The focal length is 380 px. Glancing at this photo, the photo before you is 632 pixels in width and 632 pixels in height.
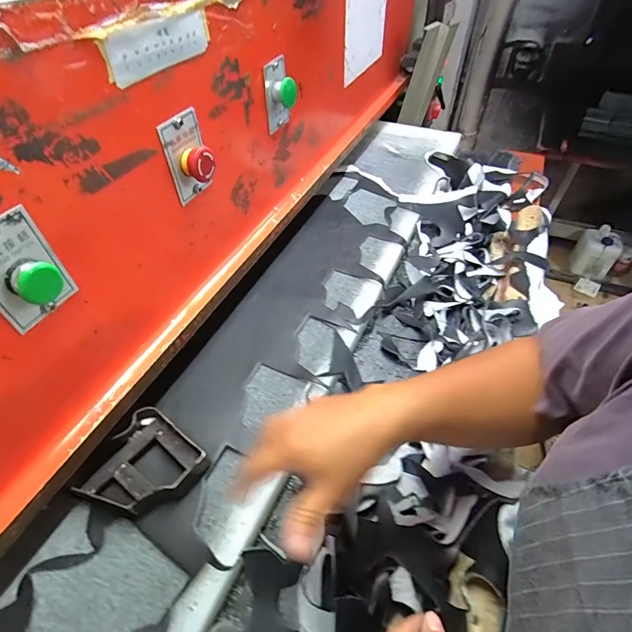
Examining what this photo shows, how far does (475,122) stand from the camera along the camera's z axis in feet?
6.765

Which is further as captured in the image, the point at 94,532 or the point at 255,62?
the point at 255,62

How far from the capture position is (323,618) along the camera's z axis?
344 millimetres

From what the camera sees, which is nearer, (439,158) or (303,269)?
(303,269)

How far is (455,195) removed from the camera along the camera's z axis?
80.2 cm

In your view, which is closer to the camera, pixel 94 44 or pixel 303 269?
pixel 94 44

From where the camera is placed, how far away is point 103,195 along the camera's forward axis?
1.150 ft

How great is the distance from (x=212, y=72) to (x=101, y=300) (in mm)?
278

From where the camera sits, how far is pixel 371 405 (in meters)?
0.312

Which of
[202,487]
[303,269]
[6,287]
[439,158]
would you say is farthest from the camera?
[439,158]

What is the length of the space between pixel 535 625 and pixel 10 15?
50.1cm

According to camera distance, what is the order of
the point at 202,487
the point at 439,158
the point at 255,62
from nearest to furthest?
the point at 202,487 < the point at 255,62 < the point at 439,158

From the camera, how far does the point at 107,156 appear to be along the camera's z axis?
1.127 ft

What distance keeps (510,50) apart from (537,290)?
161.4 cm

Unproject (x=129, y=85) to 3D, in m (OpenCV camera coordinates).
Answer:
(-0.167, -0.207, 0.342)

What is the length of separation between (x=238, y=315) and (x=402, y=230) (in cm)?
36.6

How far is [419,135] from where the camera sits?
0.974m

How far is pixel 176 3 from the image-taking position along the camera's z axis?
0.356m

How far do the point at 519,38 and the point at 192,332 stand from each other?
6.194 feet

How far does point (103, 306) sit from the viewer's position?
1.284 feet

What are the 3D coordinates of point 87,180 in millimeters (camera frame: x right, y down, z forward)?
(-200, -118, 333)

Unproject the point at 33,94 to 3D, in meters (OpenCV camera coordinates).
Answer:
(-0.204, -0.160, 0.276)

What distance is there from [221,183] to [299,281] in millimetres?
212
